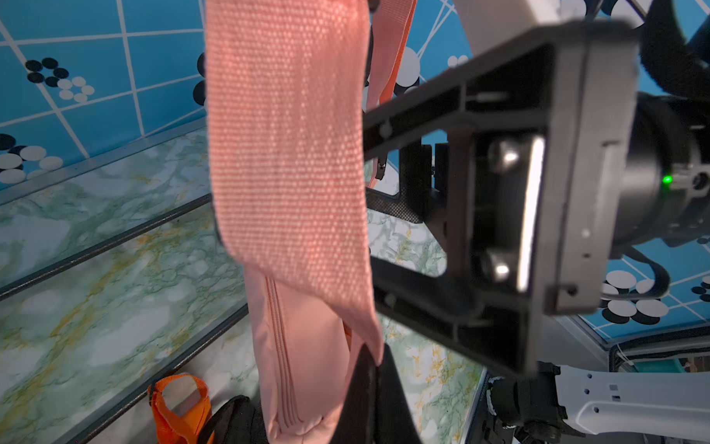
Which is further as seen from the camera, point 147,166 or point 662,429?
point 147,166

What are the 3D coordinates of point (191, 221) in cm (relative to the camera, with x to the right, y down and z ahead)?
(-26.9, -0.2, 45.1)

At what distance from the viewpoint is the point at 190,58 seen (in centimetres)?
47.5

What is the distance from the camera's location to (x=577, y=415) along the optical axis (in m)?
0.321

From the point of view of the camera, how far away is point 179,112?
52.9 cm

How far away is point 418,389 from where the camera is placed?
44.4 centimetres

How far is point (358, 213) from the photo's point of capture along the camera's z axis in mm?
58

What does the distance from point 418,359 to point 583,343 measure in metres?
0.462

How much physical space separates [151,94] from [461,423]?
29.58 inches

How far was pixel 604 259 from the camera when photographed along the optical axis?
0.060 metres

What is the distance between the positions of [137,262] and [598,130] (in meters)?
0.510

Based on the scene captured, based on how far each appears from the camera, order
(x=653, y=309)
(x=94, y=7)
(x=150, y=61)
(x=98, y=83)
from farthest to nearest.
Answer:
(x=653, y=309), (x=150, y=61), (x=98, y=83), (x=94, y=7)

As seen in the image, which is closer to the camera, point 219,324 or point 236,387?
point 236,387

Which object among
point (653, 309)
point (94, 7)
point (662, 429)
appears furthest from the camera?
point (653, 309)

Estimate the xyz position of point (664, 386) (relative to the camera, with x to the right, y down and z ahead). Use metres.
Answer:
(0.357, 0.179, 0.287)

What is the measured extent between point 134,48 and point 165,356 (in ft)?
1.384

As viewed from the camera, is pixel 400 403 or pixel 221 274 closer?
pixel 400 403

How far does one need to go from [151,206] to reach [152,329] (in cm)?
18.2

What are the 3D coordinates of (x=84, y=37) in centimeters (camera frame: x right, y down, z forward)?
(-36.0, -23.0, 35.9)

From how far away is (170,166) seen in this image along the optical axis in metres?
0.482

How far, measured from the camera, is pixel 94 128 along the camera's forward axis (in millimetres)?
442

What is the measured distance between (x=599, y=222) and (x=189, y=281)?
47.3 centimetres

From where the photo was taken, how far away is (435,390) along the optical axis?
452 mm
